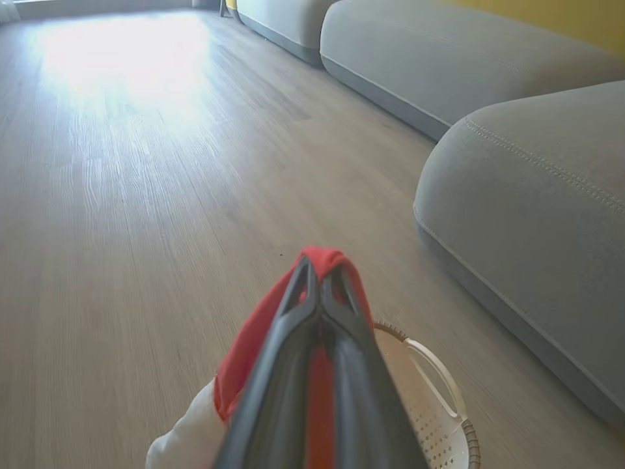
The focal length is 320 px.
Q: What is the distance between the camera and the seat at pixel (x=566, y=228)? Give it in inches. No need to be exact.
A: 16 inches.
